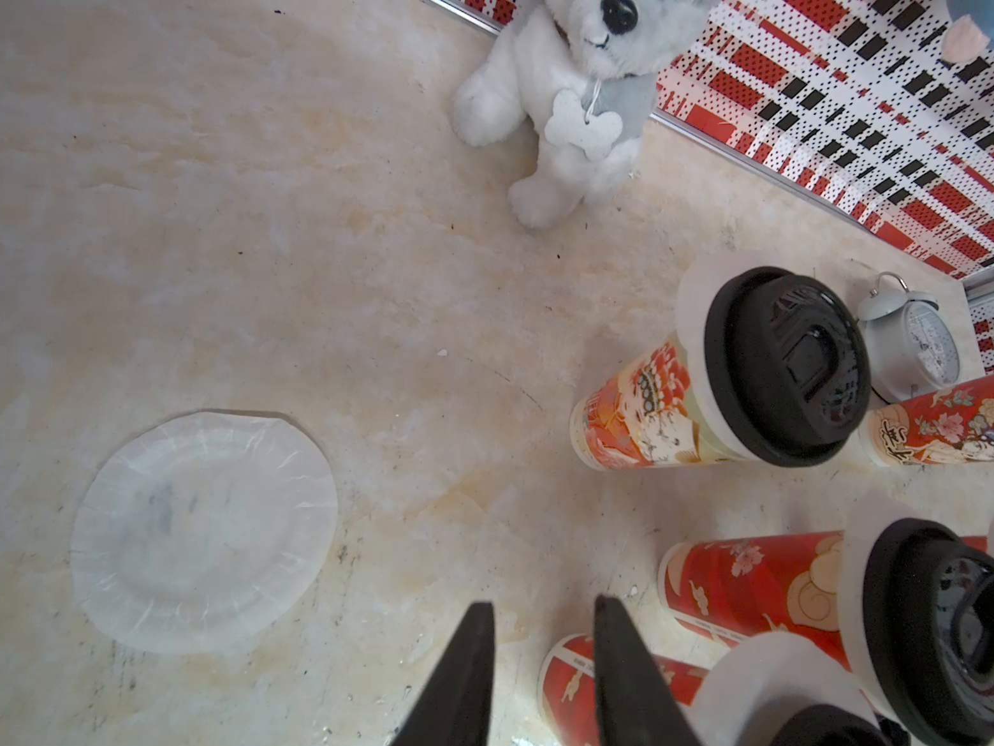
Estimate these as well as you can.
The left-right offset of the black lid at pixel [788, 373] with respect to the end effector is 9.8 centimetres right.
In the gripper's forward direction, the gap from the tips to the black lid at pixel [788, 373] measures 9.2 centimetres.
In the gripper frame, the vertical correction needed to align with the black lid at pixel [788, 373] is 1.2 centimetres up.
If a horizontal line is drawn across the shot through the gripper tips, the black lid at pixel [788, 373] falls above it.
